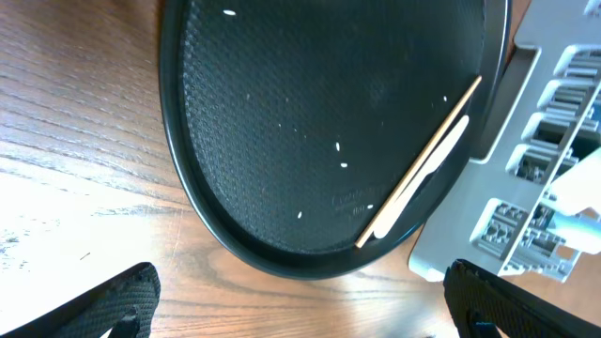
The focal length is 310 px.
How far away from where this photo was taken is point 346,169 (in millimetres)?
279

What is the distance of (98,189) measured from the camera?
0.567ft

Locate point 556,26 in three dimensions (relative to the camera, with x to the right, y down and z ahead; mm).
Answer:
(291, -164, 347)

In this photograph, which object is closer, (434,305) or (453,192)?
(453,192)

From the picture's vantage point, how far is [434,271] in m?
0.393

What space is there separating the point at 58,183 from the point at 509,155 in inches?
16.60

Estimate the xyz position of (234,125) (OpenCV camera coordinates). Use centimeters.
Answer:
(-4.5, -2.9, 20.1)

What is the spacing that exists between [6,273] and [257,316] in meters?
0.191

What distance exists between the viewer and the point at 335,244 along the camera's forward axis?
309 millimetres

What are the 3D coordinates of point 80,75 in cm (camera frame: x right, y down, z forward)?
(-11.1, -4.7, 15.0)

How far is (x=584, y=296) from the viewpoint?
71.0cm

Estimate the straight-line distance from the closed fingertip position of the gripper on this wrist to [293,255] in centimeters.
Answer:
18.6

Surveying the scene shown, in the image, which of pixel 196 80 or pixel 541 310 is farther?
pixel 196 80

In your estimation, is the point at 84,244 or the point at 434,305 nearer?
the point at 84,244

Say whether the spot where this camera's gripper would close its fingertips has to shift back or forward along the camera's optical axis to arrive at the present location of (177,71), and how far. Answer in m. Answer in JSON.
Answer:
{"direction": "forward", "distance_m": 0.068}

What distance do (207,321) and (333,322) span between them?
0.571ft

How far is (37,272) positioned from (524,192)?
0.433 metres

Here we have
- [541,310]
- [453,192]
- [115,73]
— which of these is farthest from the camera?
[453,192]

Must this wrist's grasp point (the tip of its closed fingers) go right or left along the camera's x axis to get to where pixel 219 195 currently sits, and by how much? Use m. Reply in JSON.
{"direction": "left", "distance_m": 0.057}

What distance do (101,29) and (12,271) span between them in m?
0.138

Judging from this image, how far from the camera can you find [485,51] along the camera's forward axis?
33.4 centimetres

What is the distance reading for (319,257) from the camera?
11.66 inches

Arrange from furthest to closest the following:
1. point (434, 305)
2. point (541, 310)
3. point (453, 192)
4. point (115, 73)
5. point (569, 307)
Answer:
point (569, 307) > point (434, 305) > point (453, 192) > point (115, 73) > point (541, 310)

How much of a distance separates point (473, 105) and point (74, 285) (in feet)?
1.342

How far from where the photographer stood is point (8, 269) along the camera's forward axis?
0.533ft

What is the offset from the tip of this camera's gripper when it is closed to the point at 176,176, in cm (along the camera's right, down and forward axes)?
(-8.1, -2.9, 10.1)

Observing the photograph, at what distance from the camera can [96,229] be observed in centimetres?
18.0
